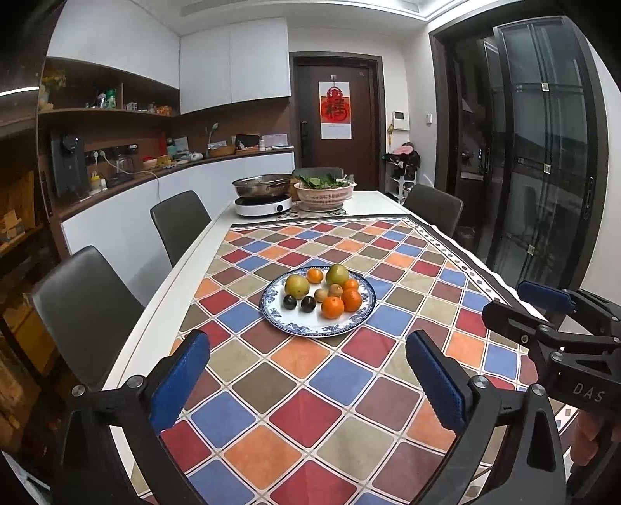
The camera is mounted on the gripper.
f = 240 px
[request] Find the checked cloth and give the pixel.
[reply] (341, 379)
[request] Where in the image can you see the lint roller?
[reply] Not in this picture.
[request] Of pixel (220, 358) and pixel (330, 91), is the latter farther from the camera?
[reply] Yes.
